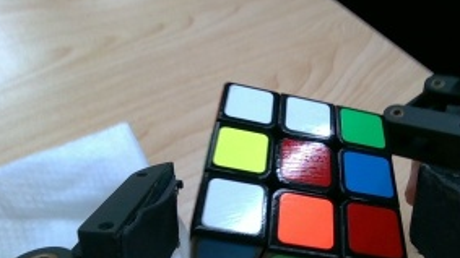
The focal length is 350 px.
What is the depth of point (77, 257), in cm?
6.9
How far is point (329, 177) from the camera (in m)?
0.10
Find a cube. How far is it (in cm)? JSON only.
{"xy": [306, 166], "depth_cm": 10.5}
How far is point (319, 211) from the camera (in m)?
0.10
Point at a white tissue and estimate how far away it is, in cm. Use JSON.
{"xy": [54, 187], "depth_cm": 16.8}
